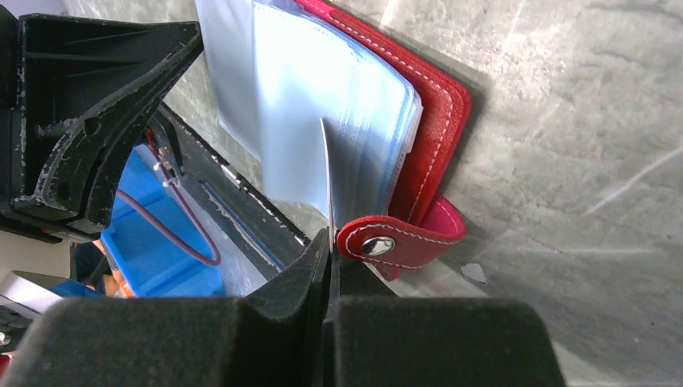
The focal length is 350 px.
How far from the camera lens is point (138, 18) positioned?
11.14 inches

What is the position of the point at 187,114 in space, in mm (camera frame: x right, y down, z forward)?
(-141, -68, 306)

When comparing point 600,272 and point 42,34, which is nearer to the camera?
point 600,272

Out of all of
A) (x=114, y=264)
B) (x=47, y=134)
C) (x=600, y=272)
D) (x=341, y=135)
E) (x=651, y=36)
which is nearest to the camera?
(x=651, y=36)

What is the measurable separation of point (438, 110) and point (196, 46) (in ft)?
0.51

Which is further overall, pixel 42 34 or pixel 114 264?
pixel 114 264

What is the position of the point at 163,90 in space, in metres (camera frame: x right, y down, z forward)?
(-0.102, -0.056, 0.191)

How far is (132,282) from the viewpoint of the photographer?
46.8cm

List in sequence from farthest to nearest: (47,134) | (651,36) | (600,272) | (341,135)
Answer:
(47,134), (341,135), (600,272), (651,36)

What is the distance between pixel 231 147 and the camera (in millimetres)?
260

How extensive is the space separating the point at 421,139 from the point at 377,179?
0.082ft

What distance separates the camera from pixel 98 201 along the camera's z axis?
0.577 ft

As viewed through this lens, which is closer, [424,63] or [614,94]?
[614,94]

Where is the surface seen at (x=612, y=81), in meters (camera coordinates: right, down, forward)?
(0.054, -0.022, 0.071)

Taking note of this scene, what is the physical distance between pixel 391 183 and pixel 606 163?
0.206 feet

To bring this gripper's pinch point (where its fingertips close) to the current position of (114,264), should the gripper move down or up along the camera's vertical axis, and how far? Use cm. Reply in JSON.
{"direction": "down", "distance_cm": 8.4}

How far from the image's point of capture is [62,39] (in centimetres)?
17.9

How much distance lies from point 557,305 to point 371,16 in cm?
10.6

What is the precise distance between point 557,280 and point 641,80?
2.35 inches

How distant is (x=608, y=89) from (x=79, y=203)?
0.659ft

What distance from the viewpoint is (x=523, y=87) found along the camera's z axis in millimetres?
84

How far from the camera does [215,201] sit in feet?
1.16

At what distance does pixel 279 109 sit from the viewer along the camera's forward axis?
0.15 m

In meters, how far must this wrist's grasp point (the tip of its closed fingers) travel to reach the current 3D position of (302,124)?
0.05

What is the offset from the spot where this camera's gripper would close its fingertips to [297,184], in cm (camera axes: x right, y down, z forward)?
(-1.9, -2.3, 2.6)

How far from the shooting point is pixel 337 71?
0.393 feet

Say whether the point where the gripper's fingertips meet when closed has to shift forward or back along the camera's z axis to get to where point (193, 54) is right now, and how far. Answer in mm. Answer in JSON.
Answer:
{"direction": "forward", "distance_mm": 46}
